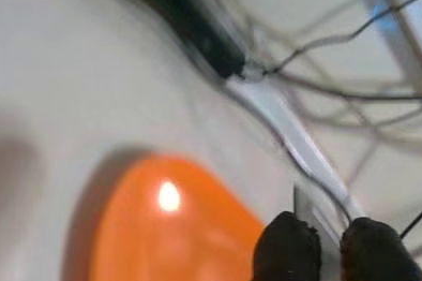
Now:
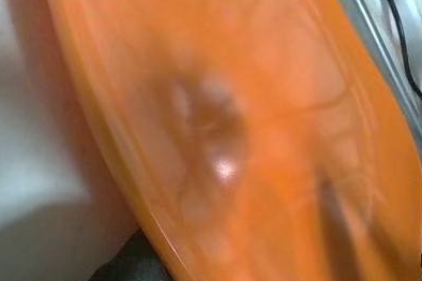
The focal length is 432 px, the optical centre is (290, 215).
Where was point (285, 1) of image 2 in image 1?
hidden
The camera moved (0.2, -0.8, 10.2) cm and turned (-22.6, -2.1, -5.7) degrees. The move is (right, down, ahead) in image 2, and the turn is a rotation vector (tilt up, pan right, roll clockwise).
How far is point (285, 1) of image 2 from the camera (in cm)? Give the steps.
Same point in image 1: hidden, so can't triangulate
Depth by eye: about 20.0 cm
